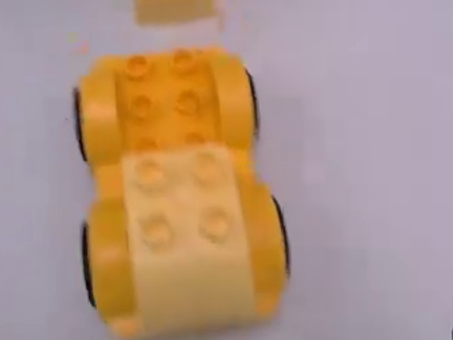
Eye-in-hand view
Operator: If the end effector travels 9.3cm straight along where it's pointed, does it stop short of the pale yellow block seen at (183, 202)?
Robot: nope
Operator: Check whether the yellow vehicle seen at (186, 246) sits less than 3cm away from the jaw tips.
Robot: nope
